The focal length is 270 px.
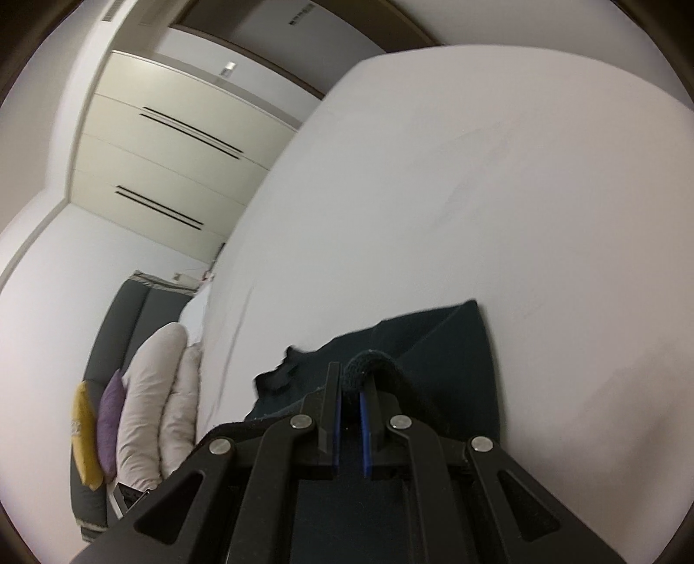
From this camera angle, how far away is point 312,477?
65 mm

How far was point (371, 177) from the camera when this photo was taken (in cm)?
35.9

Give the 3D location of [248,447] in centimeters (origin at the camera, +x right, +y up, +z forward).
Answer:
(-3.0, -4.5, 6.8)

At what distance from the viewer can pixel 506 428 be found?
0.126 metres

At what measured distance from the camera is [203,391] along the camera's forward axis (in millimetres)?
808

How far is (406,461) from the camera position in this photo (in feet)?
0.207

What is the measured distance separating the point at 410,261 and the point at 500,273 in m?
0.093

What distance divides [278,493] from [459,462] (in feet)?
0.166

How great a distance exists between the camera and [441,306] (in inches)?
7.43

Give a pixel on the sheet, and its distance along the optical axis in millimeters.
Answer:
[476, 173], 205 millimeters

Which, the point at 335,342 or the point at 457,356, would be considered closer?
the point at 457,356

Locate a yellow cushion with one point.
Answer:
(83,438)

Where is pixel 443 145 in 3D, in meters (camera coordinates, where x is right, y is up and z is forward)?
(0.109, 0.177, 0.253)

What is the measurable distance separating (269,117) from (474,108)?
82.78 inches

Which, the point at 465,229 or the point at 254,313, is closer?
the point at 465,229

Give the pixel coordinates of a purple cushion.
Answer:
[110, 416]

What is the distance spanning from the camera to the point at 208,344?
94.3 cm

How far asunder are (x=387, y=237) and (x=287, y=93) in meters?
2.634

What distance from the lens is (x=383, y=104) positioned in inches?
16.97

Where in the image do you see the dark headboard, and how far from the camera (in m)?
[125,311], 1.430 m

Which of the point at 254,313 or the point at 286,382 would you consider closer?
the point at 286,382
